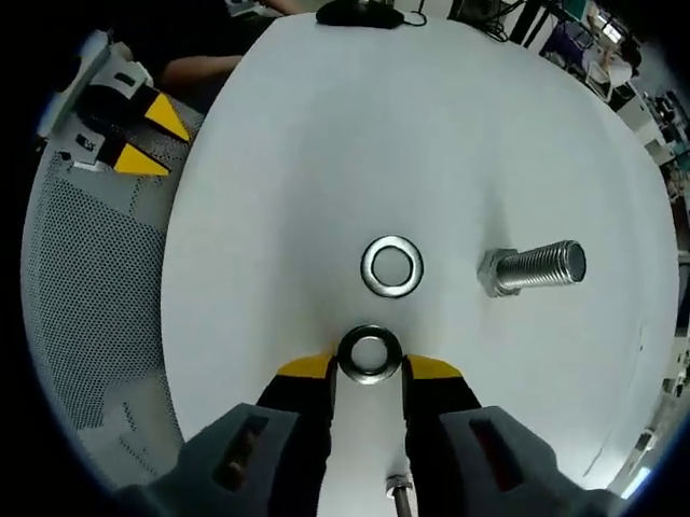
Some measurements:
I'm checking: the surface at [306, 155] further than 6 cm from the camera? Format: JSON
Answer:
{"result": true}
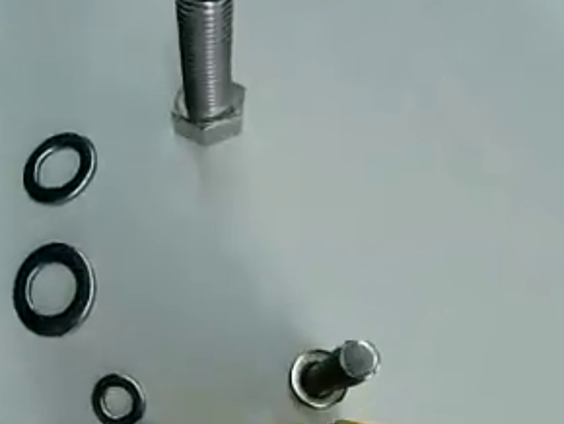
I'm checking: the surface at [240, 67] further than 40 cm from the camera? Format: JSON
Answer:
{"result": false}
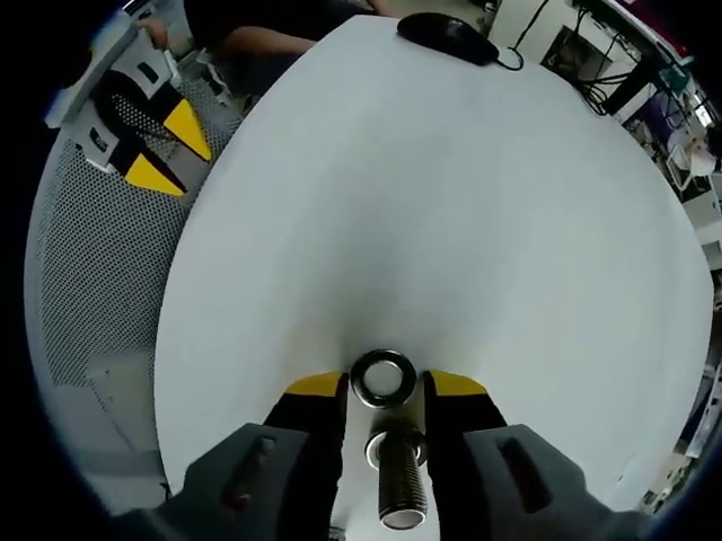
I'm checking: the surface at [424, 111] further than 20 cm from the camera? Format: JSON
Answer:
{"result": false}
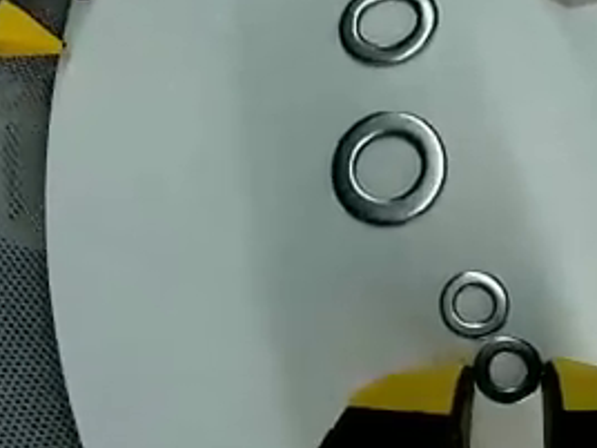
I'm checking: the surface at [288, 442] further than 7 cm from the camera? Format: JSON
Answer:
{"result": true}
